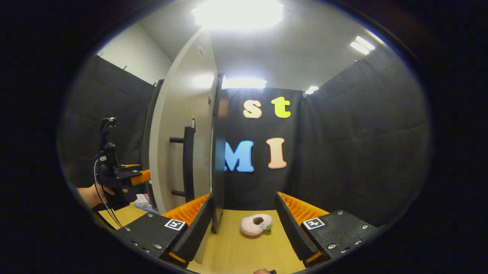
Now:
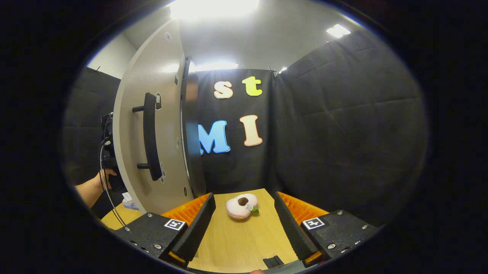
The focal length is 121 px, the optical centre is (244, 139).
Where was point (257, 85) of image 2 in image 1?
[286, 106]
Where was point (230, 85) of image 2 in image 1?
[260, 104]
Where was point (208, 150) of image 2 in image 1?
[231, 168]
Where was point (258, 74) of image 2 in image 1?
[287, 95]
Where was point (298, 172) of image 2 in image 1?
[317, 198]
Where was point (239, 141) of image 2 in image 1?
[263, 162]
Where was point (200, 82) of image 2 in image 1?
[230, 99]
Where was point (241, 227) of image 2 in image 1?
[250, 242]
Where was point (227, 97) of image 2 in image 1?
[256, 117]
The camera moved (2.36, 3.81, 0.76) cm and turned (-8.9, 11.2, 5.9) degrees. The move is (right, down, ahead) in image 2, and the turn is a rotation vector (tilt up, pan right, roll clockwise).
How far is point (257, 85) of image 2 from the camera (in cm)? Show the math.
Match in image 1: (286, 106)
Lens distortion: too large to triangulate
Estimated depth ≈ 107.1 cm
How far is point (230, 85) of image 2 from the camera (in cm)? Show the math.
Match in image 1: (260, 104)
Lens distortion: too large to triangulate
Estimated depth ≈ 104.1 cm
